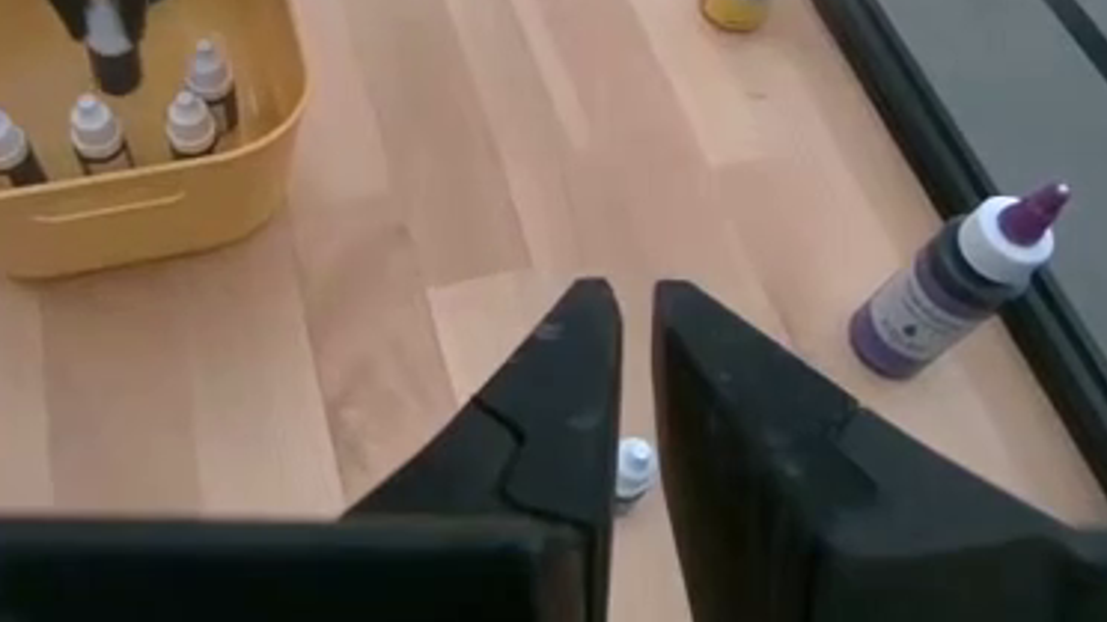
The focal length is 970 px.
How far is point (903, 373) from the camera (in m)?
0.39
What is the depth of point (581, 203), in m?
0.42
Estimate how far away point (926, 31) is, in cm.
171.8
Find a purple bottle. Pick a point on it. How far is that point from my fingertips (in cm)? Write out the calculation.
Where the fingertips would meet: at (618, 348), depth ≈ 10.9 cm
Purple bottle: at (983, 257), depth ≈ 32.8 cm
Forward = object depth - fingertip depth = 32.8 - 10.9 = 21.9 cm
Right of the fingertips ≈ 14.6 cm
Down from the fingertips ≈ 0.7 cm
Total distance = √(forward² + right² + down²) = √(21.9² + 14.6² + 0.7²) = 26.3 cm
